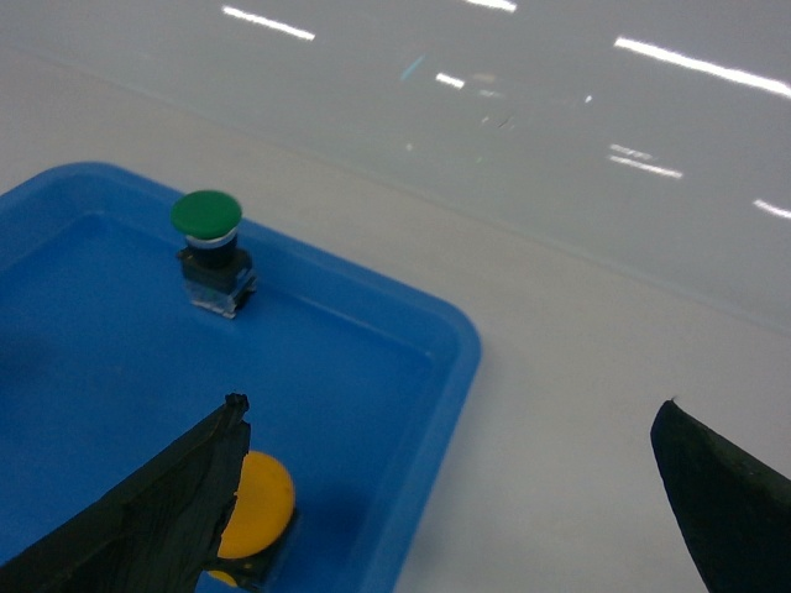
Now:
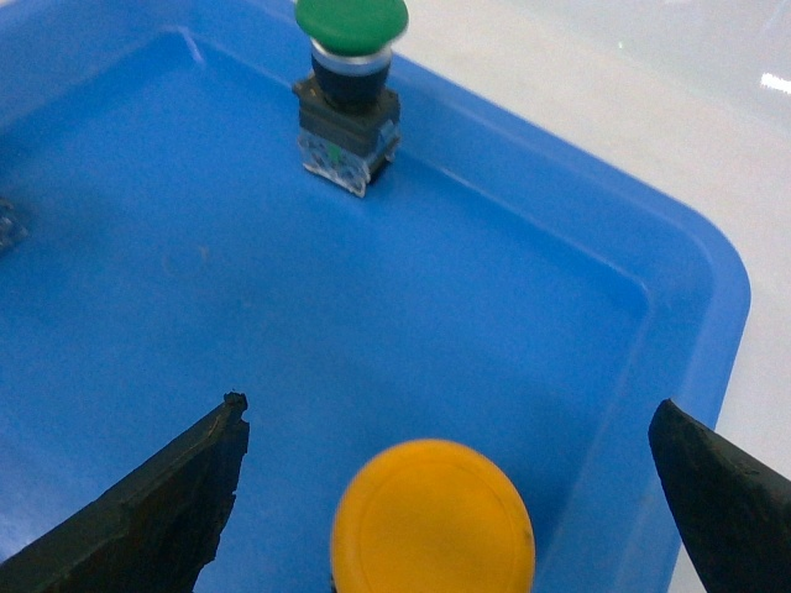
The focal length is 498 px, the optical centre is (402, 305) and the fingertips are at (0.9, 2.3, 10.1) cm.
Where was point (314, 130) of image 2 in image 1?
[194, 280]
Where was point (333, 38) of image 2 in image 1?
[195, 232]
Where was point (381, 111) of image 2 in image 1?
[237, 264]
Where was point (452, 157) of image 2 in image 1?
[295, 284]
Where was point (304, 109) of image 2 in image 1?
[185, 268]
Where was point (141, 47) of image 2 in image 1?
[68, 228]
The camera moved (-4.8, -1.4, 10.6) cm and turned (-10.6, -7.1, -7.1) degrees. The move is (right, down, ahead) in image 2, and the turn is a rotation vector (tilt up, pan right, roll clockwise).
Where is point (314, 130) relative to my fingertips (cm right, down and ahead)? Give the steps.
Match in image 1: (194, 280)
Lens distortion: small
Without the rotation = (194, 280) rotated by (10.6, 7.1, 7.1) degrees = (268, 167)
Shift in x = 268 - 314 = -46 px
Pixels from centre = 268 - 402 = -134 px
Depth = (focal length × move right - pixels from centre × move ahead) / shift = (498 × (-4.8) - (-134) × 10.6) / (-46) = (-2390.4 - (-1420.4)) / (-46) = -970 / (-46) = 21.1 cm
Right of the camera = (x - centre x) × depth / focal length = (314 - 402) × 21.1 / 498 = -3.7 cm
Down from the camera = (y - centre y) × depth / focal length = (130 - 305) × 21.1 / 498 = -7.4 cm
Offset = (right, down, depth) - fingertips = (-3.7, -7.4, 21.1) - (0.9, 2.3, 10.1) = (-4.6, -9.7, 11.0) cm
Would closing now pinch that exact spot? no
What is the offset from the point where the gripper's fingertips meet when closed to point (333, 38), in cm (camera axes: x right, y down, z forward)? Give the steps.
Match in image 1: (195, 232)
Lens distortion: small
Without the rotation = (195, 232) rotated by (10.6, 7.1, 7.1) degrees = (272, 118)
Shift in y = 118 - 38 = 80 px
Pixels from centre = 118 - 305 = -187 px
Depth = (focal length × move down - pixels from centre × move ahead) / shift = (498 × (-1.4) - (-187) × 10.6) / 80 = (-697.2 - (-1982.2)) / 80 = 1285 / 80 = 16.1 cm
Right of the camera = (x - centre x) × depth / focal length = (333 - 402) × 16.1 / 498 = -2.2 cm
Down from the camera = (y - centre y) × depth / focal length = (38 - 305) × 16.1 / 498 = -8.6 cm
Offset = (right, down, depth) - fingertips = (-2.2, -8.6, 16.1) - (0.9, 2.3, 10.1) = (-3.1, -10.9, 6.0) cm
Would closing now pinch that exact spot? no
